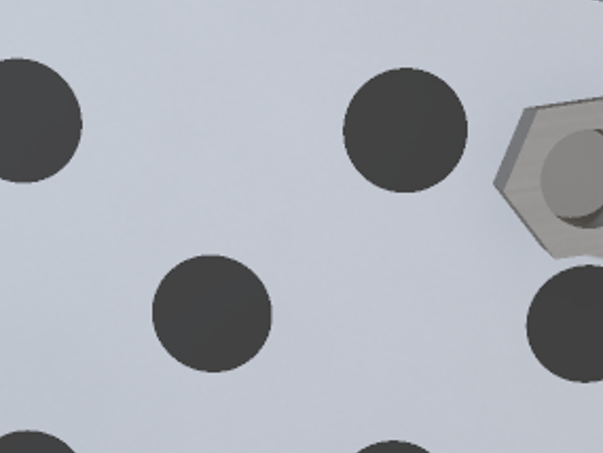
Estimate the distance between the camera and the surface at x=170, y=409.
a. 6.8 centimeters b. 3.5 centimeters c. 26.0 centimeters d. 13.3 centimeters
=> d
Report the depth value at the surface at x=362, y=278.
a. 19.9 centimeters b. 30.9 centimeters c. 12.9 centimeters
=> c
Is the surface at x=419, y=1 more than 20 centimeters from where the picture was taken?
a. No b. Yes
=> a
How far away does the surface at x=553, y=159 sit from the point where this was shot?
a. 12.5 centimeters b. 25.8 centimeters c. 37.2 centimeters d. 17.9 centimeters
=> a
